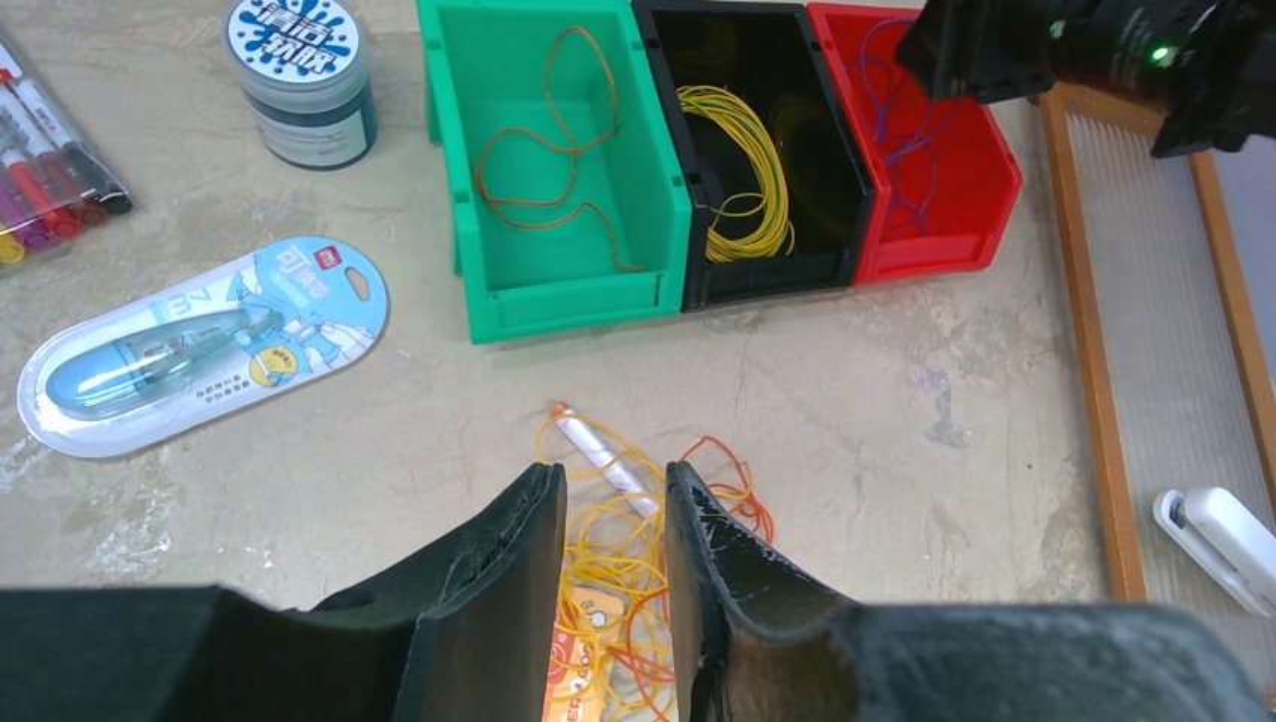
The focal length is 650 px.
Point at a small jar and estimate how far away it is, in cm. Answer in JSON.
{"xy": [298, 59], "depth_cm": 31.5}
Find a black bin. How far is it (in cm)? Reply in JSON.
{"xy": [738, 45], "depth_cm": 42.5}
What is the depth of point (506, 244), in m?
0.387
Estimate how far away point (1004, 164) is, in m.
0.425
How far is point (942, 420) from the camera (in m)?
0.443
